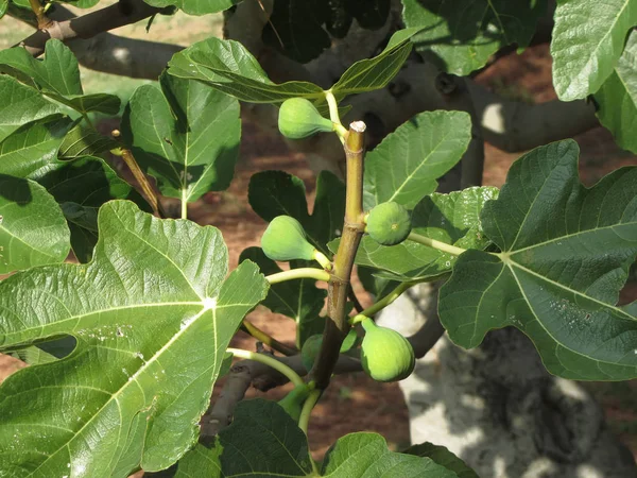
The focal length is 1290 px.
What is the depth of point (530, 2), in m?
1.038
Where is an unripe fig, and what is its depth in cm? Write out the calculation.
Location: (385, 353)
Edges: (362, 322), (405, 377)
Span in pixels = √((405 − 362)² + (377 − 322)²) = 70 px
True span ≈ 4.1 cm
Distance from the camera = focal length × true span / span in pixels = 1290 × 4.1 / 70 = 75.6 cm
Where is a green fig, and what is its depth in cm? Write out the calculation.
Location: (290, 242)
Edges: (265, 229), (330, 265)
Span in pixels = √((330 − 265)² + (265 − 229)²) = 74 px
True span ≈ 4.4 cm
Distance from the camera = focal length × true span / span in pixels = 1290 × 4.4 / 74 = 76.7 cm
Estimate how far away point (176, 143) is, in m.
0.978
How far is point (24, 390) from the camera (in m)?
0.727
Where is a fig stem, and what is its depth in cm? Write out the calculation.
Location: (342, 259)
Edges: (323, 389), (361, 121)
Span in pixels = √((361 − 323)² + (389 − 121)²) = 271 px
True span ≈ 15.2 cm
Distance from the camera = focal length × true span / span in pixels = 1290 × 15.2 / 271 = 72.4 cm
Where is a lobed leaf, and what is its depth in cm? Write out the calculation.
Location: (432, 225)
Edges: (375, 272), (496, 195)
Span in pixels = √((496 − 375)² + (272 − 195)²) = 143 px
True span ≈ 9.7 cm
Distance from the camera = focal length × true span / span in pixels = 1290 × 9.7 / 143 = 87.5 cm
